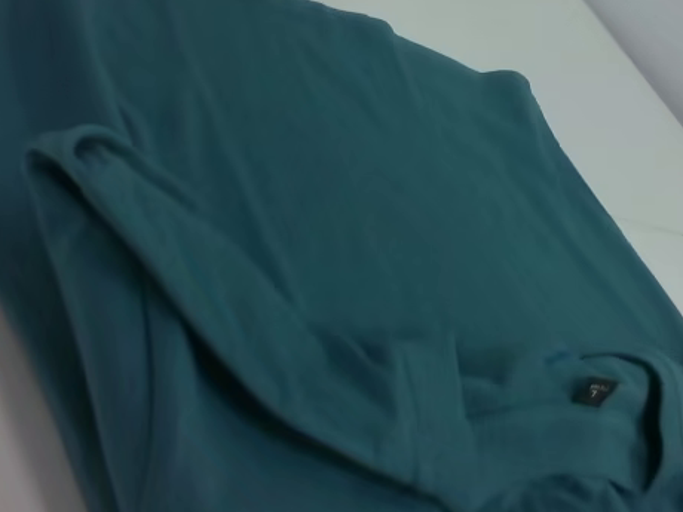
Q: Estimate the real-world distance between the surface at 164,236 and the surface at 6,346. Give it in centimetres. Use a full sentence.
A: distance from the surface at 164,236 to the surface at 6,346 is roughly 6.2 cm
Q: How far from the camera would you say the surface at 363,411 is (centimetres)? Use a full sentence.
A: The depth of the surface at 363,411 is 30.0 cm.
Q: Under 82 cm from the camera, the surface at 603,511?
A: Yes
